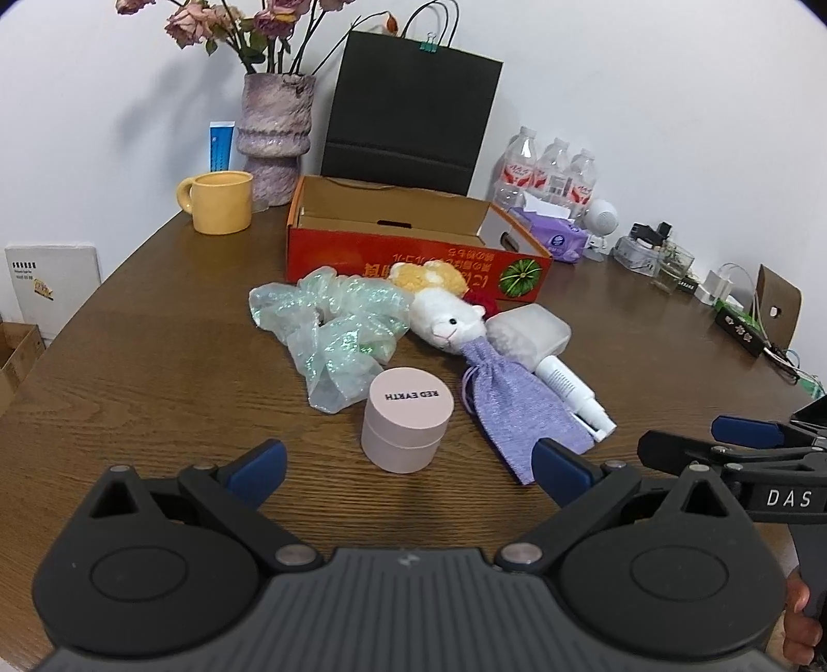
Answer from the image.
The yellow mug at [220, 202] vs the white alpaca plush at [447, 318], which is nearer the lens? white alpaca plush
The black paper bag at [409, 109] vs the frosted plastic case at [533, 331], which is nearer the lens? frosted plastic case
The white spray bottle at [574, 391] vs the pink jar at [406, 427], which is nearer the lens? pink jar
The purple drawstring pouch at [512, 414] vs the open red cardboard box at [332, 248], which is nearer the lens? purple drawstring pouch
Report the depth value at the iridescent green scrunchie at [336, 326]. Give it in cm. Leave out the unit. 30.1
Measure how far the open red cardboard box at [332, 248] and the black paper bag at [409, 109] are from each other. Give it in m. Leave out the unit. 0.316
